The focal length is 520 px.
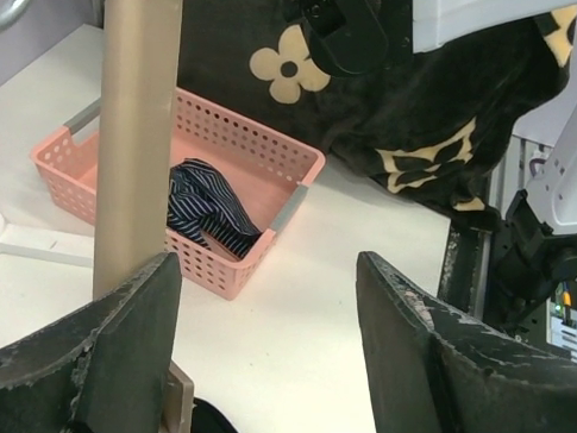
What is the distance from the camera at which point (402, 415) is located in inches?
3.57

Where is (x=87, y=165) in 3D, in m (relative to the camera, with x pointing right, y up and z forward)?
(-0.265, 0.067, 0.664)

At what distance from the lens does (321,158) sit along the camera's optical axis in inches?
25.04

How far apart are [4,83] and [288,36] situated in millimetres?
473

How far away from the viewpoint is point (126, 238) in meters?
0.129

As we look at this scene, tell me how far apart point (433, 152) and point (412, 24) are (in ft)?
1.166

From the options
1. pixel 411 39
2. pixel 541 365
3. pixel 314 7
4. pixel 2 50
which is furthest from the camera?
pixel 2 50

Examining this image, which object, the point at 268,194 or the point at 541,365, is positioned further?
the point at 268,194

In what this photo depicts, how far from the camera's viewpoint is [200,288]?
0.590 metres

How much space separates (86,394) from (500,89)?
625 millimetres

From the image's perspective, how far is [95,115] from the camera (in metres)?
0.647

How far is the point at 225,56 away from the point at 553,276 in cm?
46.3

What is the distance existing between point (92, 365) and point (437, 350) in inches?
2.11

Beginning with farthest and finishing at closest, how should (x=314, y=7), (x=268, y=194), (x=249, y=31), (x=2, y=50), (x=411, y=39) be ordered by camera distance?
(x=2, y=50), (x=268, y=194), (x=249, y=31), (x=411, y=39), (x=314, y=7)

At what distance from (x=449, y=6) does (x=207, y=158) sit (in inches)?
18.44

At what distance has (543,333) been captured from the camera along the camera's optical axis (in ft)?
1.991

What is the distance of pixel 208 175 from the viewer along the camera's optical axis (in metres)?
0.630

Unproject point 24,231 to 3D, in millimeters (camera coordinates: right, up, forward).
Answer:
(-305, -17, 581)

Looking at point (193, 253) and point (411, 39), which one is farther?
point (193, 253)

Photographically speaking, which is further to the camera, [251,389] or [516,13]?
[251,389]

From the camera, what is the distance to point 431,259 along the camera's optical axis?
2.187 feet

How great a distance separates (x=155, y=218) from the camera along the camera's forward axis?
135 mm

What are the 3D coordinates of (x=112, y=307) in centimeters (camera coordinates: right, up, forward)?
(-3.5, -1.8, 10.1)
